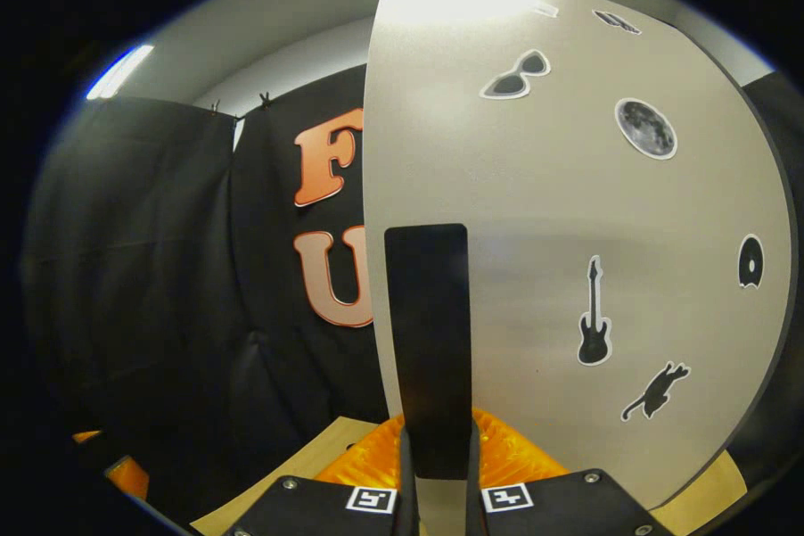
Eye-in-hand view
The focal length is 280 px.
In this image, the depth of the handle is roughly 4.7 inches.
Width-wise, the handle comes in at 1.3 inches.
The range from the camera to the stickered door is 5.3 inches.
